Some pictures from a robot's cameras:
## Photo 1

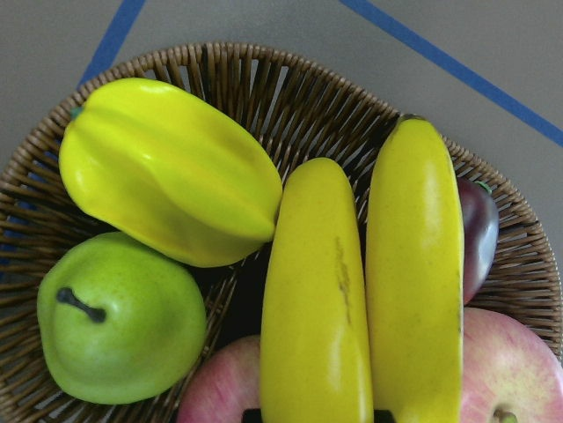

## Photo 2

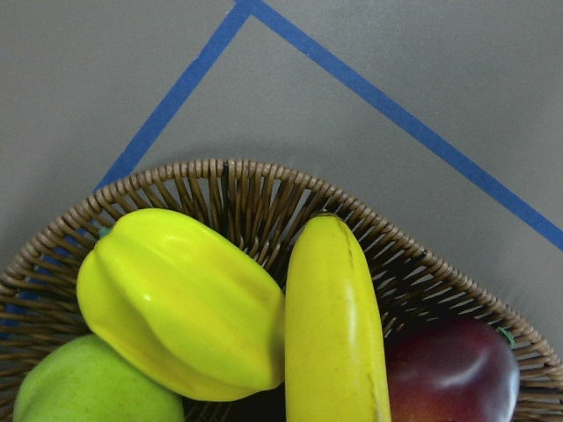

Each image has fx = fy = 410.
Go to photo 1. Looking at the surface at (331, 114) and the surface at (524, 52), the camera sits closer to the surface at (331, 114).
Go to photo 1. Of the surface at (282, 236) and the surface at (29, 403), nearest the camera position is the surface at (282, 236).
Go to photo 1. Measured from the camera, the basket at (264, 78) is 20.4 centimetres away.
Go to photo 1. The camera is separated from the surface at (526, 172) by 28.0 centimetres.
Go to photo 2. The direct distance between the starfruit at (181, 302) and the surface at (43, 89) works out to 14.7 centimetres.
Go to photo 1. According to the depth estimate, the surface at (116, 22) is 21.8 centimetres from the camera.
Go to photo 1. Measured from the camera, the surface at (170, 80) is 19.3 centimetres away.
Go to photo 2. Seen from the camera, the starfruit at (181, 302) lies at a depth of 15.2 centimetres.
